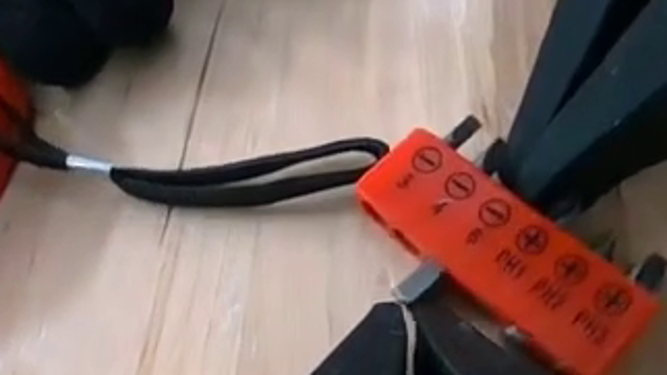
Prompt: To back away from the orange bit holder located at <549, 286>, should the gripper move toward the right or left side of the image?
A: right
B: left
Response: B

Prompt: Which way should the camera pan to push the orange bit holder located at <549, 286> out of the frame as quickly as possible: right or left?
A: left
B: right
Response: A

